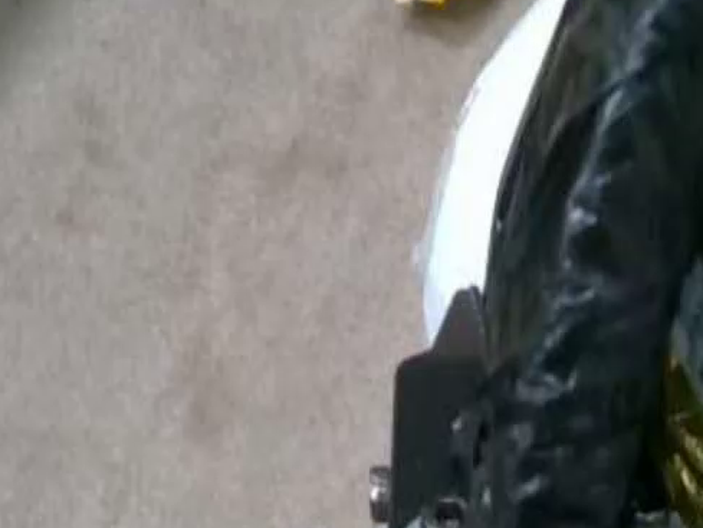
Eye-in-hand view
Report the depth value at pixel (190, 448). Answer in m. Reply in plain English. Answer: Estimated at 0.473 m.
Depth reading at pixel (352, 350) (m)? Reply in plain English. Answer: That's 0.480 m.
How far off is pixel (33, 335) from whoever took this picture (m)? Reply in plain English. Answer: The camera is 0.527 m from pixel (33, 335).
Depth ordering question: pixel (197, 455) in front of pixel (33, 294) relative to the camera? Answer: yep
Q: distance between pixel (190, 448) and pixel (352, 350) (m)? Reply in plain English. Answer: They're about 0.119 m apart.
